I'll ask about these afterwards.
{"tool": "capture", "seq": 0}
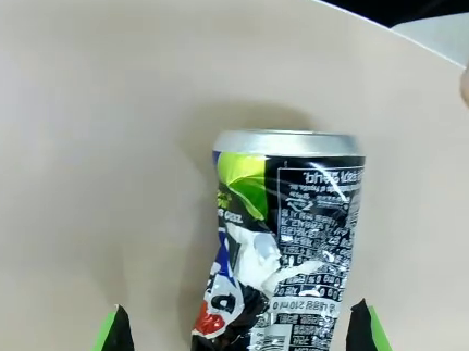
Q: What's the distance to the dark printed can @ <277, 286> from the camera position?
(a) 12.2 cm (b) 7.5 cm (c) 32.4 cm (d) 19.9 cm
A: a
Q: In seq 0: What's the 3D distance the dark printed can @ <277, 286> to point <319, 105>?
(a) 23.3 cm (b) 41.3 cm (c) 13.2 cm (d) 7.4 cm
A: d
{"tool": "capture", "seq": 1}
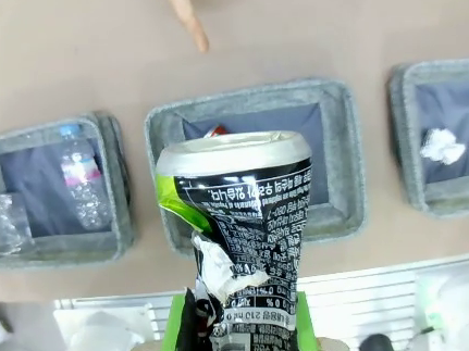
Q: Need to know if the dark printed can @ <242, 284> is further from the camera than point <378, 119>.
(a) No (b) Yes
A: a
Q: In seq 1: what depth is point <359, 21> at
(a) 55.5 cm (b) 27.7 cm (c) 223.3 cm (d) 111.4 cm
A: a
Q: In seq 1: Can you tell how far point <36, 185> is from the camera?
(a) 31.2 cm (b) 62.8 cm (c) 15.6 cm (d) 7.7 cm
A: b
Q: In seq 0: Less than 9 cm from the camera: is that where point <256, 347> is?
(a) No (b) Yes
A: a
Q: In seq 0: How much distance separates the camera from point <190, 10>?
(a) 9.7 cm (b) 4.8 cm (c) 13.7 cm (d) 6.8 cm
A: c
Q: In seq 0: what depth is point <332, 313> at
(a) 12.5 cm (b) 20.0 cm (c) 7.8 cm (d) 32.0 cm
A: a
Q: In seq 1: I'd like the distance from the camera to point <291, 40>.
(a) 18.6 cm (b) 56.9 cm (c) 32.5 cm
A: b
